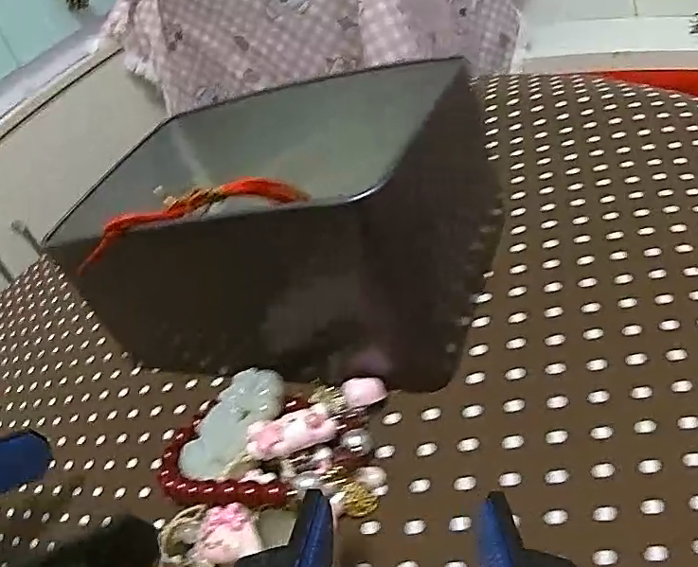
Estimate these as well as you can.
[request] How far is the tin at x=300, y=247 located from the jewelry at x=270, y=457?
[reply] Best guess: 2.3 inches.
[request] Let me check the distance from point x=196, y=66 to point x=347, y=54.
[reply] Approximately 12.0 inches.
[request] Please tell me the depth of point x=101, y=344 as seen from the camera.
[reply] Around 10.2 inches.
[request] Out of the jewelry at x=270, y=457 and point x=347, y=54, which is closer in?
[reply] That would be the jewelry at x=270, y=457.
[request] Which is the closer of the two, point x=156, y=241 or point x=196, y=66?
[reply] Point x=156, y=241 is the nearer one.
